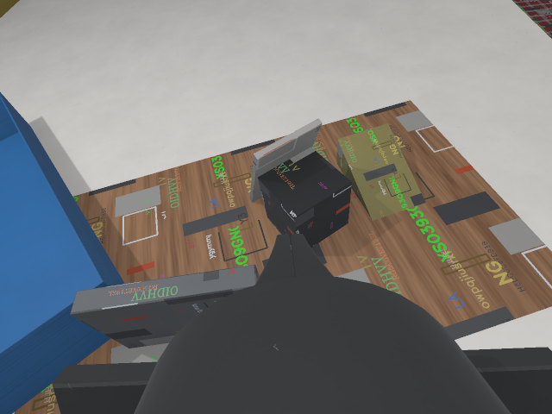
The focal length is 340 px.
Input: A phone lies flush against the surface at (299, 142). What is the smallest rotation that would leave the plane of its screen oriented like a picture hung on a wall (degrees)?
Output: 23°.
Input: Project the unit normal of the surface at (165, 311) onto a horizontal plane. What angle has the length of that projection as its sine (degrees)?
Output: 90°.
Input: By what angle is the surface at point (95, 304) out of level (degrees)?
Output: 0°.
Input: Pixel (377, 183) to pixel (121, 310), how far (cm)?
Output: 24.0 cm.
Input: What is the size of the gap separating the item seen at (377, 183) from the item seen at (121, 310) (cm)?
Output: 12.3 cm.
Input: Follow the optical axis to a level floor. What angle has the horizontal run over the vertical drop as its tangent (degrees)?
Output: 38°.
